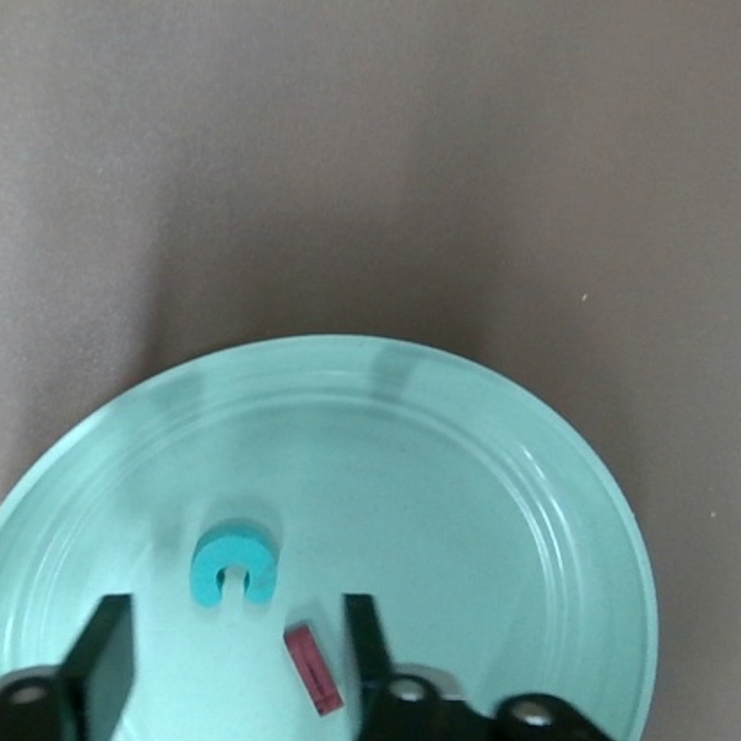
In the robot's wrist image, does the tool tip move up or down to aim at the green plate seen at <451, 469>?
Up, in its own frame.
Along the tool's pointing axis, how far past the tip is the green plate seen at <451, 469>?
0.033 m forward.
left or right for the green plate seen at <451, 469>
Confirmed: right.
